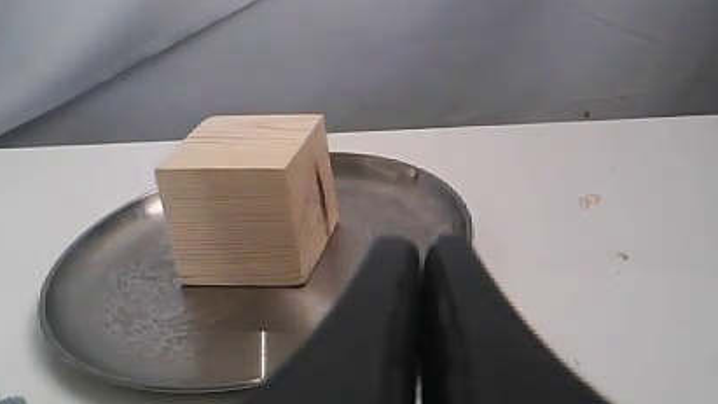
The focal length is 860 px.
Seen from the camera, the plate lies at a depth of 20.0 inches.
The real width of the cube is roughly 4.4 inches.
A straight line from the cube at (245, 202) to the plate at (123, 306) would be 3.9 inches long.
